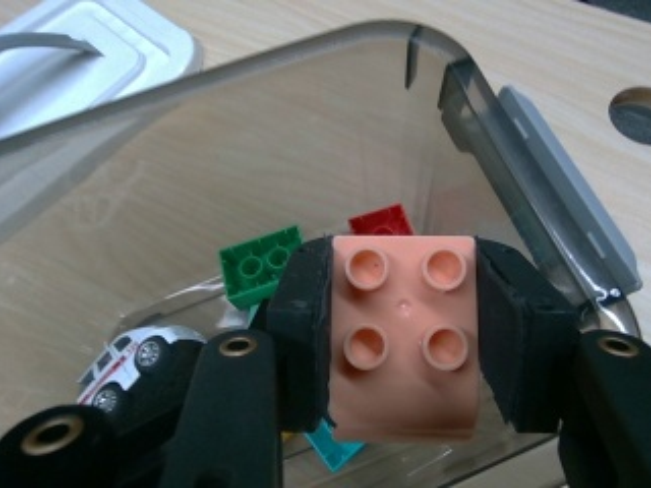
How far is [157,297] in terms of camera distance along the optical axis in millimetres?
280

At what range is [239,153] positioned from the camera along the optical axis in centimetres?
20.9

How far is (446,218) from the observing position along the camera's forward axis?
0.209 metres

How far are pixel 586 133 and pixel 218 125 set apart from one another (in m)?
0.237

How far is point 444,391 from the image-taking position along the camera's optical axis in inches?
3.63

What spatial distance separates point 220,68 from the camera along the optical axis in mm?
173

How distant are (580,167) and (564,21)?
0.132m

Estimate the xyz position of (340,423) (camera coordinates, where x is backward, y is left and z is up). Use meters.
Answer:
(-0.094, -0.003, -0.038)

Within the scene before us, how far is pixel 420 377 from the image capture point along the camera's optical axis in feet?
0.306

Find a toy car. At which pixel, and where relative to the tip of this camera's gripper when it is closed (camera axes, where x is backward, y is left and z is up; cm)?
(129, 364), offset (-10.7, 11.1, -5.1)

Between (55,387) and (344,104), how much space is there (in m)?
0.232

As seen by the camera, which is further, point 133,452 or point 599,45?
point 599,45

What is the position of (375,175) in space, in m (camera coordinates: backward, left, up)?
(-0.243, -0.028, 0.038)

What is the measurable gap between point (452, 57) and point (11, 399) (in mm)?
299

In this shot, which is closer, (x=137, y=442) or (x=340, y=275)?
(x=137, y=442)

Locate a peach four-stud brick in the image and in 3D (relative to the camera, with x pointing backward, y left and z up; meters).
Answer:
(401,336), at (-0.096, -0.017, -0.020)

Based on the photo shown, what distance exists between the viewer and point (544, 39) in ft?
1.035

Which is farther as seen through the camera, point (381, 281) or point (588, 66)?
point (588, 66)

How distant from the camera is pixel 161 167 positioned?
0.204 metres
